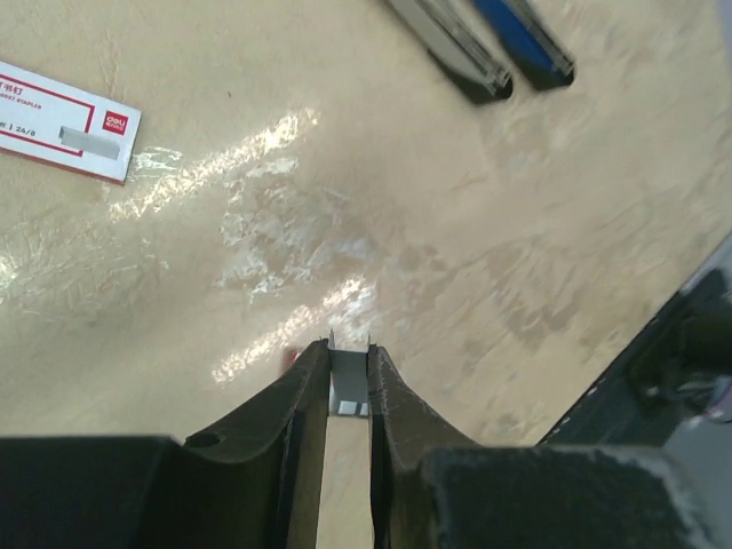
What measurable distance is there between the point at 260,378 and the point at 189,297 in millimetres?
65

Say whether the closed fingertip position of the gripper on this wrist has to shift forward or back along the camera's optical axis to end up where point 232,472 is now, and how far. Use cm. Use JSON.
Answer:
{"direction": "back", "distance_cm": 10.7}

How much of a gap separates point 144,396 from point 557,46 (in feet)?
1.24

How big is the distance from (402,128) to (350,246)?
0.306ft

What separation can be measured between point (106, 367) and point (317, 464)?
0.18 meters

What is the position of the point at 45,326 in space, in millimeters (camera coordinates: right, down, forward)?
(-167, 25, 224)

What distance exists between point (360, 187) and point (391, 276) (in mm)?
66

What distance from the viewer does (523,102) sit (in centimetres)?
36.9

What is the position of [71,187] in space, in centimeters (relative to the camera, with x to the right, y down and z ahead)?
(-15.5, -4.7, 22.7)

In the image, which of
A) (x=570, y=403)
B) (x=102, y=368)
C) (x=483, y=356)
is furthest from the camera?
(x=570, y=403)

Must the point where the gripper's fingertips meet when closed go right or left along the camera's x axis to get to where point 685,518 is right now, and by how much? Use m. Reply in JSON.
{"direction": "right", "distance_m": 0.029}

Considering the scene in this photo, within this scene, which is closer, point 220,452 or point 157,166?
point 220,452

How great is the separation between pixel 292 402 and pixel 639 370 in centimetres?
45.8

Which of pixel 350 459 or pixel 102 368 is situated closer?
pixel 102 368

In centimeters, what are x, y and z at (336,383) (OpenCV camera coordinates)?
(-1.3, 3.7, 15.9)

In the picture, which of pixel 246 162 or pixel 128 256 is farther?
pixel 246 162

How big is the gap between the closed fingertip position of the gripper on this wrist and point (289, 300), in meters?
0.14

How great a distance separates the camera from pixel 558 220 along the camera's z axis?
39.6 centimetres

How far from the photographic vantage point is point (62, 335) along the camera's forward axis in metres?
0.23

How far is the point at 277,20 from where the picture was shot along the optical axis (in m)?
0.27

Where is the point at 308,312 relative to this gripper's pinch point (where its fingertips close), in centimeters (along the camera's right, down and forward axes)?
(-3.4, -0.2, 14.1)

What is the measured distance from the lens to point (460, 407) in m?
0.35

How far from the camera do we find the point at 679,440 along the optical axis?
0.49 meters

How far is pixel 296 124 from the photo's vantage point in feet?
0.92

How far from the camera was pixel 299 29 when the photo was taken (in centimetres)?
27.8

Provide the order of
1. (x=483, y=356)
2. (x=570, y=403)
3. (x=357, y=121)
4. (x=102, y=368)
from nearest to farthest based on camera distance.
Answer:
(x=102, y=368) < (x=357, y=121) < (x=483, y=356) < (x=570, y=403)

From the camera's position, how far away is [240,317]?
0.885 ft
